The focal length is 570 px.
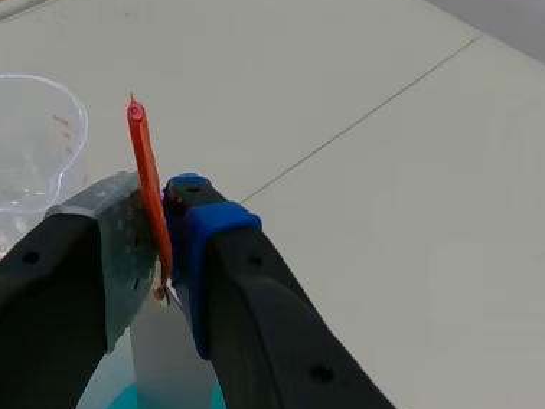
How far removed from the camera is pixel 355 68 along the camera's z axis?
0.427 meters

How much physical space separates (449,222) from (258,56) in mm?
186

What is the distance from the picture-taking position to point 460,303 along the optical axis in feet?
1.044

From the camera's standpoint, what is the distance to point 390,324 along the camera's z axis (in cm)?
30.6

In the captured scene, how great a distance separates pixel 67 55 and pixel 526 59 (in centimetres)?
35.2

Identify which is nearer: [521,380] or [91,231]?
[91,231]

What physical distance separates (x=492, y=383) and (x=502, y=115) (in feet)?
0.646

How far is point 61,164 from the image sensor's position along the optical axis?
0.950 feet

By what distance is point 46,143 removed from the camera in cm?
28.4

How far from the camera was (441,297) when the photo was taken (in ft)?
1.047

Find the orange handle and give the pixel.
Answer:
(144, 164)

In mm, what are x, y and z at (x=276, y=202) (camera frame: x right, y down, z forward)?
(2, -2, 348)

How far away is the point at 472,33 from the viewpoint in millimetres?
462

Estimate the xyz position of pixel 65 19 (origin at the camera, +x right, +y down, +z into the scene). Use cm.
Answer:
(-16.7, -15.0, 43.5)

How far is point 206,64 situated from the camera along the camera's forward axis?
41.9 centimetres

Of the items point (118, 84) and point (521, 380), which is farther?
point (118, 84)

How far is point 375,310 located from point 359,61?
0.677 ft

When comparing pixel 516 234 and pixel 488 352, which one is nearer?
pixel 488 352
